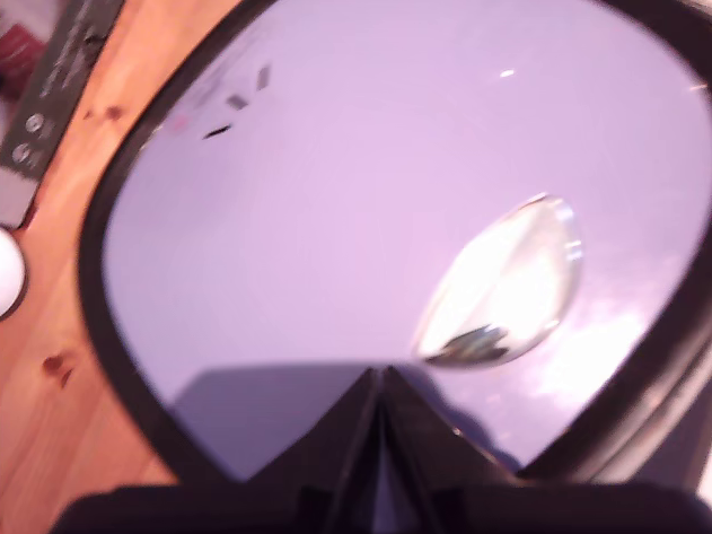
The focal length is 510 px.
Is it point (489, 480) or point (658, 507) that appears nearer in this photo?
point (658, 507)

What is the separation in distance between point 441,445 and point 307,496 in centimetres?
3.6

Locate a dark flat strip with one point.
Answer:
[56, 97]

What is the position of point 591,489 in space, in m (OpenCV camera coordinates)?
(0.026, 0.024, 0.056)

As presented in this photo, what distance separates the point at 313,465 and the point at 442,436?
0.080 feet

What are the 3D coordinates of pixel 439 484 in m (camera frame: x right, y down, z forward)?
(0.013, 0.033, 0.077)

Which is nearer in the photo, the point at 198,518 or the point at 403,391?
the point at 198,518

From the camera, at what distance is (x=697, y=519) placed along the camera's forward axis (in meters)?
0.051

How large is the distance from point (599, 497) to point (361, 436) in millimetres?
48

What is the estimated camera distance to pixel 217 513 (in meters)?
0.055

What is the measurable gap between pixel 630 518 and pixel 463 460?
0.035 meters

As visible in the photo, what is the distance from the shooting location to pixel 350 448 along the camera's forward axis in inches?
3.55

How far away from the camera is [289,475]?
0.267 ft

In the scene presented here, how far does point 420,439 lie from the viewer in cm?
9.2

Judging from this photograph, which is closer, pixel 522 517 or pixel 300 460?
pixel 522 517

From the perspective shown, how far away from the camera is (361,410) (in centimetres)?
10.5

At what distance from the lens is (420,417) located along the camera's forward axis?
10.2cm

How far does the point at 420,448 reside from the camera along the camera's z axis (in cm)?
8.9
